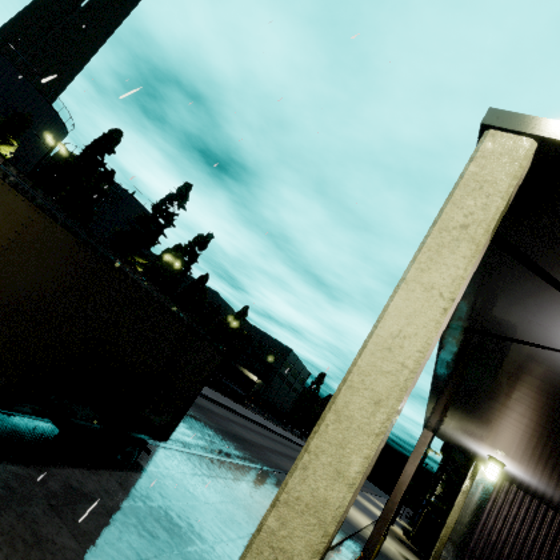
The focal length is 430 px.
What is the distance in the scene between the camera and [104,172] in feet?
139

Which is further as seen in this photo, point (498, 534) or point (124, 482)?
point (498, 534)

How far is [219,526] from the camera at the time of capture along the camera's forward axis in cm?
1153

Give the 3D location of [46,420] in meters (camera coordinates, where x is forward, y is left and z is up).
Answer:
(9.37, 5.23, -3.07)

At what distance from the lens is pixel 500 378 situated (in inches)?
230

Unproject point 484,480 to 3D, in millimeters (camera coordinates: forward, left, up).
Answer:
(14921, -6161, -6024)

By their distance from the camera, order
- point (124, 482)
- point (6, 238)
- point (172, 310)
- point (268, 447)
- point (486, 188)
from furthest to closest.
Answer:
1. point (268, 447)
2. point (124, 482)
3. point (172, 310)
4. point (6, 238)
5. point (486, 188)

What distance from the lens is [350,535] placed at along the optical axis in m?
25.3

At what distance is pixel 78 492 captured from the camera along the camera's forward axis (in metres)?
7.70

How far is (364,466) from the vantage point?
74.9 inches

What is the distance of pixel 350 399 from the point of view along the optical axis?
6.56ft

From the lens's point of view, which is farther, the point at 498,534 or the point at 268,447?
the point at 268,447

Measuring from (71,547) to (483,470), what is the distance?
1322cm

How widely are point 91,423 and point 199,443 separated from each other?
1338 cm

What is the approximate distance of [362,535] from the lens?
30805mm

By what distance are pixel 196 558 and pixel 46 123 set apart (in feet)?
140

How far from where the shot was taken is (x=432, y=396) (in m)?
9.01

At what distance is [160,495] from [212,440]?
13.9 meters

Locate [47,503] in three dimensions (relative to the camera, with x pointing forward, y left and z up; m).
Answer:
(6.71, 3.64, -3.42)

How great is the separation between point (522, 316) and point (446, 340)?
1.72 m

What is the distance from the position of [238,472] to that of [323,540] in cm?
1900

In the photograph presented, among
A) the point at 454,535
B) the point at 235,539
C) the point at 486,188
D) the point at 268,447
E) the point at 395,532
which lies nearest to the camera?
the point at 486,188

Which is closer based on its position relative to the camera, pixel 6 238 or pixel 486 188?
pixel 486 188
